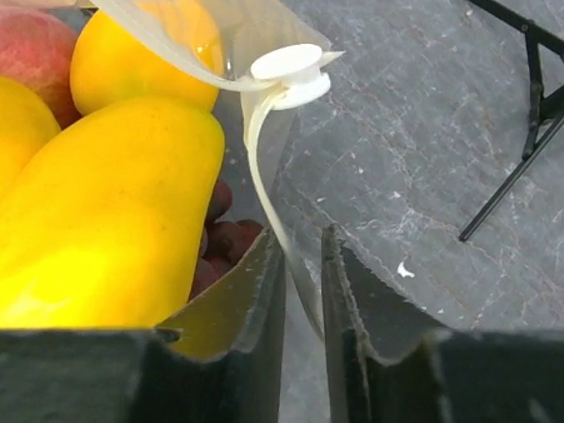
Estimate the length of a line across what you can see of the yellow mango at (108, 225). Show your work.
Real span ≈ 5.4 cm
Edges: (2, 199), (198, 248)
Span in pixels = sqrt((198 - 2)^2 + (248 - 199)^2) = 202 px
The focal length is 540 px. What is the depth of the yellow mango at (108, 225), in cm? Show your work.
Distance = focal length * real span / span in pixels = 540 * 5.4 / 202 = 14.4 cm
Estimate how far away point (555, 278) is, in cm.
33.4
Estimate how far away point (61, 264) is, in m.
0.130
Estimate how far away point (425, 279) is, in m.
0.316
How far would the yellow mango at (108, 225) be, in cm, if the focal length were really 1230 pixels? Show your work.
Distance = focal length * real span / span in pixels = 1230 * 5.4 / 202 = 32.9 cm
